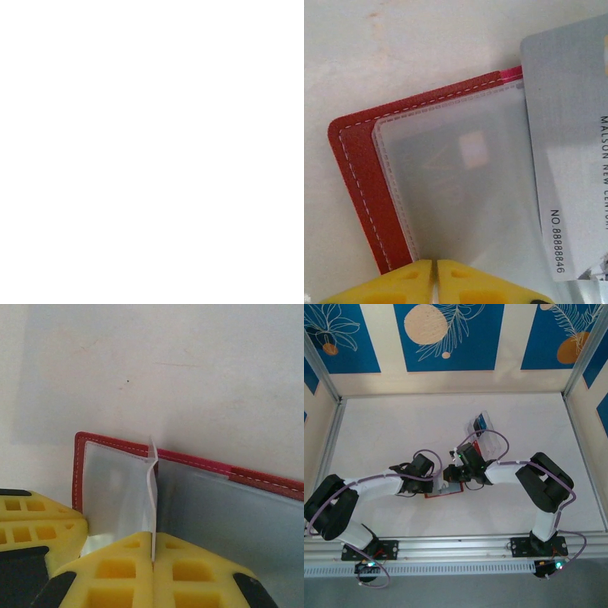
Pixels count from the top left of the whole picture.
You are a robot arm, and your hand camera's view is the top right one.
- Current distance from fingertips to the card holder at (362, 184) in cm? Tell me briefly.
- Roughly 3.8 centimeters.
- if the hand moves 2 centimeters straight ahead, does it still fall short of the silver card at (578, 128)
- no
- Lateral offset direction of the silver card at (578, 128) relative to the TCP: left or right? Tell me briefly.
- Right, that's it.
